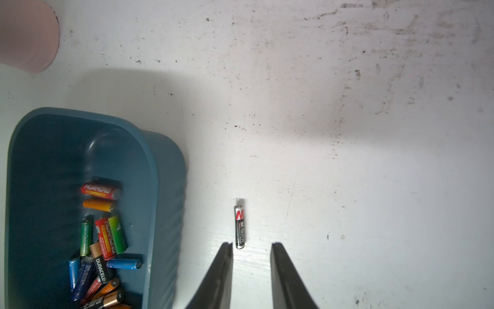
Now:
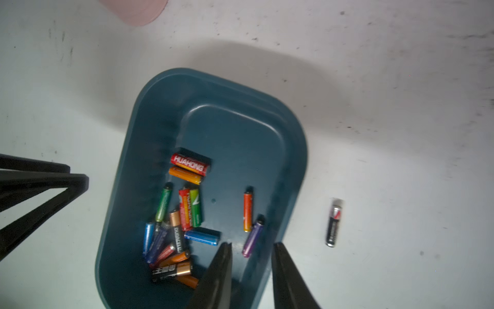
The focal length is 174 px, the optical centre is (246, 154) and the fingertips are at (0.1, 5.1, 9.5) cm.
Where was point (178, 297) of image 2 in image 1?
out of view
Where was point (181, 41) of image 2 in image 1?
[76, 78]
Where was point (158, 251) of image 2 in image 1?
[84, 287]
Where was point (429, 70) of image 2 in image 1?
[294, 55]
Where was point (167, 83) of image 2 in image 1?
[37, 124]
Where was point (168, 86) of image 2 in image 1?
[41, 127]
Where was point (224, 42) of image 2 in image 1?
[111, 70]
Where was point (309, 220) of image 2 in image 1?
[219, 226]
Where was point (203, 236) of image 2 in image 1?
[123, 262]
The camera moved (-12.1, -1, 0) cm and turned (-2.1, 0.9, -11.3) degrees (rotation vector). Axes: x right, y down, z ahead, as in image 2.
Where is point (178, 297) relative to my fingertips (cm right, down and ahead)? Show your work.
Same point in image 1: out of view, so can't triangulate
Estimated depth: about 21.0 cm
Right of the camera: about -8.3 cm
Down from the camera: about 16.2 cm
From the fingertips = (right, down, depth) - fingertips = (-8.3, 16.2, 21.0) - (0.1, 5.1, 9.5) = (-8.4, 11.1, 11.5) cm
Is that point where the fingertips would close? no
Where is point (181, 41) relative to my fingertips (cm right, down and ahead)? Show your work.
Same point in image 1: (76, 78)
Lens distortion: small
Without the rotation = (76, 78) rotated by (2.1, -0.9, 11.3) degrees = (87, 36)
Shift in x = 87 - 181 = -94 px
Pixels from centre = 87 - 246 = -159 px
Depth = (focal length * move right - pixels from centre * move ahead) / shift = (174 * (-12.1) - (-159) * 0) / (-94) = (-2105.4 - 0) / (-94) = -2105.4 / (-94) = 22.4 cm
Right of the camera: about -8.5 cm
Down from the camera: about -13.5 cm
From the fingertips = (right, down, depth) - fingertips = (-8.5, -13.5, 22.4) - (0.1, 5.1, 9.5) = (-8.6, -18.6, 12.9) cm
Is that point where the fingertips would close? no
